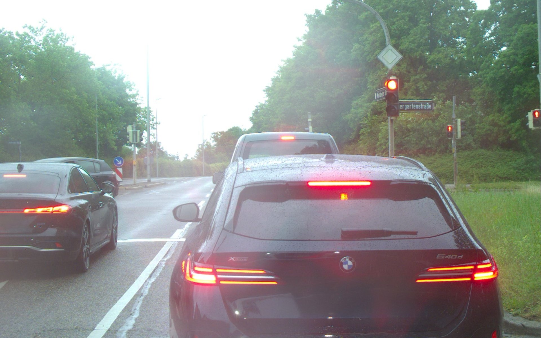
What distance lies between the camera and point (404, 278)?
15.8 feet

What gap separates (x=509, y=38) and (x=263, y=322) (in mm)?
50416

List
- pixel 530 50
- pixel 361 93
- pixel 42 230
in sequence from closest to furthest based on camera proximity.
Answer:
pixel 42 230, pixel 530 50, pixel 361 93

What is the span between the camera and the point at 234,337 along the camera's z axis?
190 inches

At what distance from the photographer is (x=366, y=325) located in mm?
4777

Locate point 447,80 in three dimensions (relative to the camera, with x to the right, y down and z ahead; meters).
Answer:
(11.07, -5.21, 59.85)

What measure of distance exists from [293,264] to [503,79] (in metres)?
46.3

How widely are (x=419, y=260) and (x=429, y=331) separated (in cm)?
37

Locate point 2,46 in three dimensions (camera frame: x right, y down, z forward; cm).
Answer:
(-1982, -887, 7201)

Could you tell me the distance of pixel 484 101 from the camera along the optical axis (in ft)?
173

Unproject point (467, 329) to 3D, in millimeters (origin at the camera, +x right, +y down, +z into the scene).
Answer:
(1006, 827, 4898)

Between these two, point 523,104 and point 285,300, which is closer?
point 285,300

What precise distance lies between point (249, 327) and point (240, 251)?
381 mm

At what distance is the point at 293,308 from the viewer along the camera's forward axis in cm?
482

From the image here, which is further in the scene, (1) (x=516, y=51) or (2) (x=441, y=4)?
(2) (x=441, y=4)

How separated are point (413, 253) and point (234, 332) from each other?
98cm

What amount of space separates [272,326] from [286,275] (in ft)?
0.85

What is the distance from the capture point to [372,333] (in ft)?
15.6

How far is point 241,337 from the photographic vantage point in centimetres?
483

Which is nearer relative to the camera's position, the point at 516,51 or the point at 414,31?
the point at 516,51

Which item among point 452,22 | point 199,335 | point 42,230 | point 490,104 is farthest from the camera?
point 452,22

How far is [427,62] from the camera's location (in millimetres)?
61853

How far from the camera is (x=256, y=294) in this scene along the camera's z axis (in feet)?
15.7
